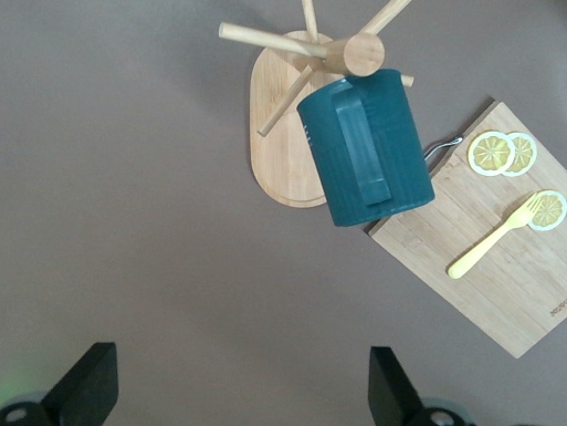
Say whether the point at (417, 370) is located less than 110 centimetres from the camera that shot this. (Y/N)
Y
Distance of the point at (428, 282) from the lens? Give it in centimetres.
Estimated at 62.1 centimetres.
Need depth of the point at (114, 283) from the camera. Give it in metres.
Depth: 0.596 metres.
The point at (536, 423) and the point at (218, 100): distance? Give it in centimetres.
Around 75.0 centimetres, point to point.
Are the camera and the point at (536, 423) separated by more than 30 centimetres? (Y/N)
Y
